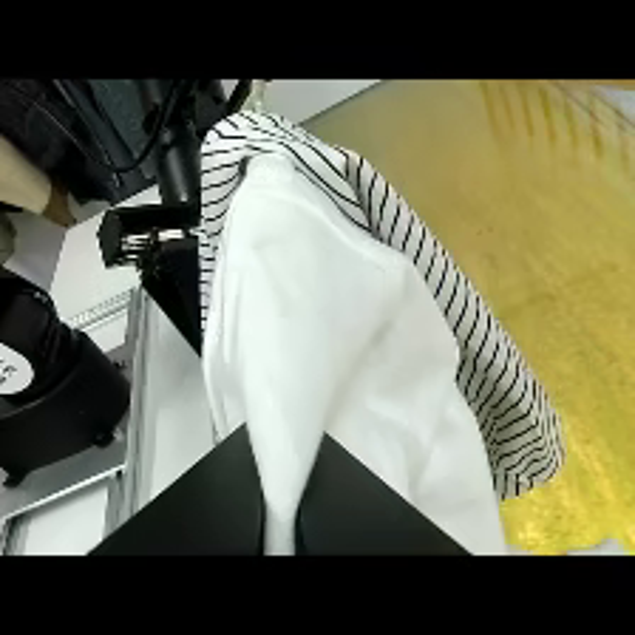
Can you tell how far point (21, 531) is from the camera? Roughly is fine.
59 cm.

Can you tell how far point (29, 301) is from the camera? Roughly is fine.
59 cm.

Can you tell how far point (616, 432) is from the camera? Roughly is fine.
41 cm.

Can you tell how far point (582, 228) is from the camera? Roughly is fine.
55 cm.

